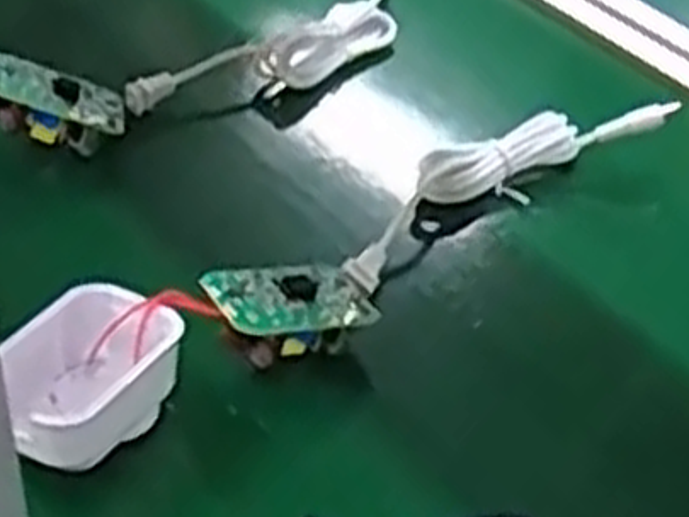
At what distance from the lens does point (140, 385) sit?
43.7 centimetres

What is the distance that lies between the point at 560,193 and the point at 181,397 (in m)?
0.206

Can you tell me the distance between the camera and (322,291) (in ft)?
1.616

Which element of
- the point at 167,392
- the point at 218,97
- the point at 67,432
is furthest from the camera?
the point at 218,97

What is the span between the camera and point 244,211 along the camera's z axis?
564mm

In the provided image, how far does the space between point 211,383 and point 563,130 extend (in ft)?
0.679

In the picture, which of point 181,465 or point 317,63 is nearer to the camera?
point 181,465

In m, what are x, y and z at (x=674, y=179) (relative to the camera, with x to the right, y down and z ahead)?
(0.150, -0.036, 0.601)

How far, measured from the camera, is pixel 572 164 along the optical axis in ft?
1.945

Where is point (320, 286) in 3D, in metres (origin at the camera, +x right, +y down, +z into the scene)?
(-0.009, 0.011, 0.496)

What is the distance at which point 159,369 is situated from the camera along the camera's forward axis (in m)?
0.444

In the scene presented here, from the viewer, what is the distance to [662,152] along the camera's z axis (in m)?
0.601

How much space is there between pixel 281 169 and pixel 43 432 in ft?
0.628

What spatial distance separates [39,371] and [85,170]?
0.484 feet

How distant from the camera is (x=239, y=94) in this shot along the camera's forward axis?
623 mm

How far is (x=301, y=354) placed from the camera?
0.492 metres

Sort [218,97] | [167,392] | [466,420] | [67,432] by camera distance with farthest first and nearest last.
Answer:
[218,97] → [466,420] → [167,392] → [67,432]

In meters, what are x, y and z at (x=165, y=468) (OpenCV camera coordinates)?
(-0.064, 0.075, 0.471)

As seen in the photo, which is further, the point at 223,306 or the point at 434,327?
the point at 434,327

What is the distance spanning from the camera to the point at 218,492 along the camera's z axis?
1.573 feet

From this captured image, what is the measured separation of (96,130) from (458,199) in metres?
0.159

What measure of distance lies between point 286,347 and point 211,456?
4.8 cm

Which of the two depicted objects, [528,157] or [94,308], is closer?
[94,308]
